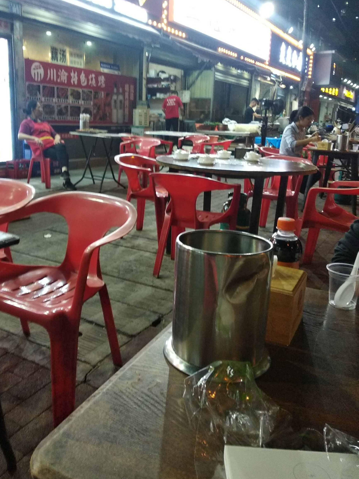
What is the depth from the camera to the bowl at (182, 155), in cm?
344.2
